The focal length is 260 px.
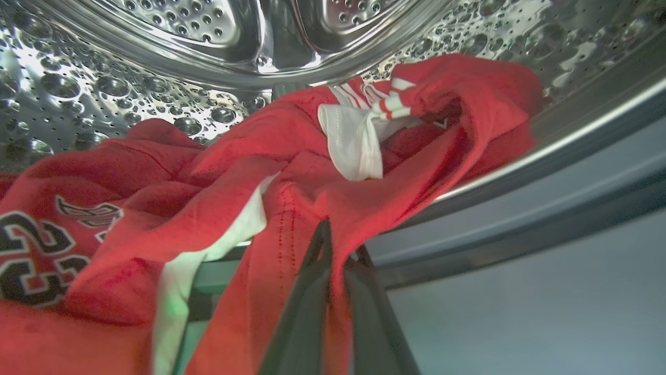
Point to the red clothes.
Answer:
(291, 157)

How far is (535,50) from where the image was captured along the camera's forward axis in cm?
23.8

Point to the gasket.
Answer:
[520,208]

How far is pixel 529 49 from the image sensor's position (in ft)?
0.796

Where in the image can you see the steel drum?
(181, 20)
